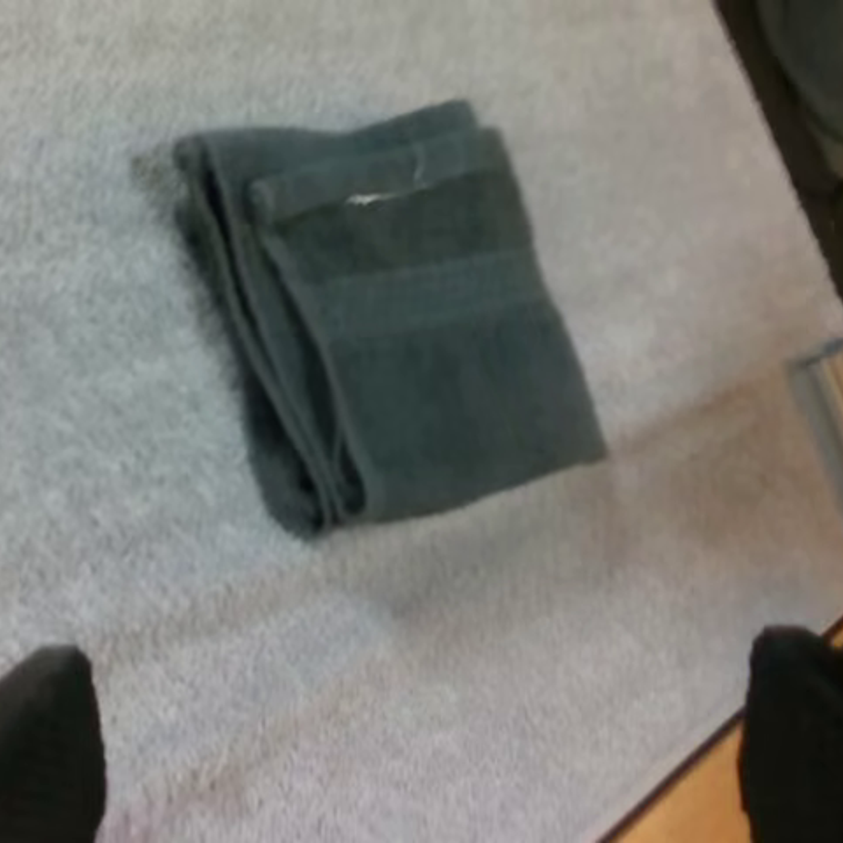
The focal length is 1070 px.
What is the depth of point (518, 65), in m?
0.494
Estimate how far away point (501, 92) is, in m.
0.481
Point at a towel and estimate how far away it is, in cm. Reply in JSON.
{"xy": [366, 255], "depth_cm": 39.0}
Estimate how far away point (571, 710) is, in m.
0.411
